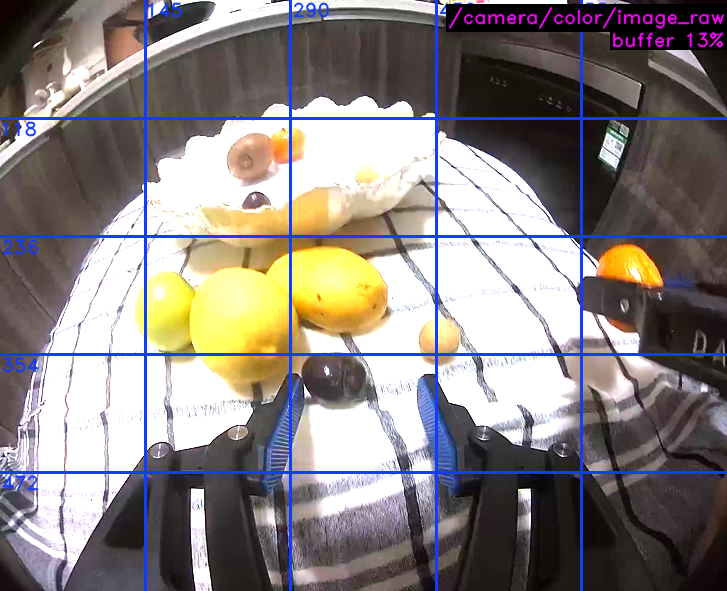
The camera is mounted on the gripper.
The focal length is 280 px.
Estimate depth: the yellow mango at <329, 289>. about 13.9 centimetres
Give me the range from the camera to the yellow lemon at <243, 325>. about 10.9 centimetres
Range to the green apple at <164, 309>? about 12.6 centimetres
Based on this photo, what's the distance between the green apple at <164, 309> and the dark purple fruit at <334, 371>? about 10.0 centimetres
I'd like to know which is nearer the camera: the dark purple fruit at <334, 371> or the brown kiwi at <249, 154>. the dark purple fruit
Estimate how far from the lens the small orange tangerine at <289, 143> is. about 28.2 centimetres
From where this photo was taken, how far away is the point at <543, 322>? about 15.7 centimetres
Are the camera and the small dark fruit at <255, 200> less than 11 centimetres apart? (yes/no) no
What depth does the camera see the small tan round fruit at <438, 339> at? about 13.5 centimetres
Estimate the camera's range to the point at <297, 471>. about 11.0 centimetres
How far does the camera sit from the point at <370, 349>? about 15.2 centimetres
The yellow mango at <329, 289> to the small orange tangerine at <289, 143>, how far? about 24.5 centimetres
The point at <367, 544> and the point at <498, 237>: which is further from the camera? the point at <498, 237>
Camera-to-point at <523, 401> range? about 12.2 centimetres
